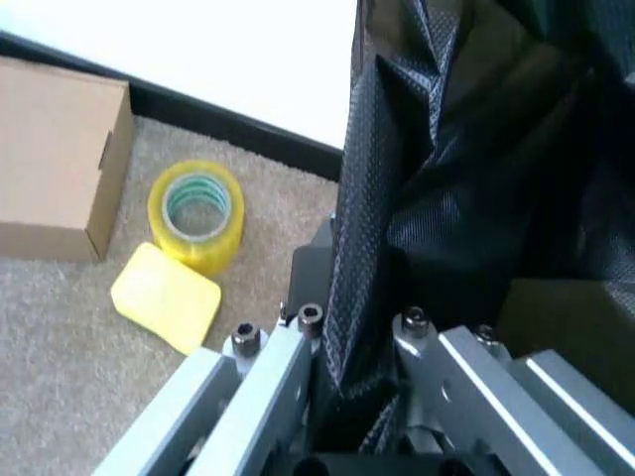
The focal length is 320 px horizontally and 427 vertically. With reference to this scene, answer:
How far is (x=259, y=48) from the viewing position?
43.6cm

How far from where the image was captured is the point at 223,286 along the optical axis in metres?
0.433

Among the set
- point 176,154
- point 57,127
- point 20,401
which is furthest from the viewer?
point 176,154

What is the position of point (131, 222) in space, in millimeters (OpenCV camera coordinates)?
(-256, -18, 437)

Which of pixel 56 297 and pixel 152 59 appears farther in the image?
pixel 152 59

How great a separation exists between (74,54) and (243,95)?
25.6 cm

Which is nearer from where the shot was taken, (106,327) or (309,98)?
(106,327)

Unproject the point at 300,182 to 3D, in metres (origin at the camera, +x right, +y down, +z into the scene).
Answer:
(-0.028, -0.072, 0.539)

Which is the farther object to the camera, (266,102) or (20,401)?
(266,102)

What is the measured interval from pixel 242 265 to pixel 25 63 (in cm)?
36.0

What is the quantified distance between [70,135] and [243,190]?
22.8cm

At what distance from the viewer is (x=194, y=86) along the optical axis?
1.594 feet

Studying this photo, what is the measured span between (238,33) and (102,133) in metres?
0.206

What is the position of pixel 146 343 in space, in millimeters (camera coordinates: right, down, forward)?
(-203, 92, 377)

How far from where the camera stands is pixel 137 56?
0.464 meters

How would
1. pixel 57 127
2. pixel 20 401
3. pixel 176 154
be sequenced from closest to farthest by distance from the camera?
pixel 20 401 → pixel 57 127 → pixel 176 154

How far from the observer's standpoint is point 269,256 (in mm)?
471

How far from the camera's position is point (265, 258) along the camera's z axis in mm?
467

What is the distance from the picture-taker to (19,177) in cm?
36.5

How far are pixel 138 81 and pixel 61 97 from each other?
10.2cm

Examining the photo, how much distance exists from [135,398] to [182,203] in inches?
7.84

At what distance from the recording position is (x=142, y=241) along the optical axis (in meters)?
0.429

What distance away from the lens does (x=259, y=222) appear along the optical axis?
19.26 inches
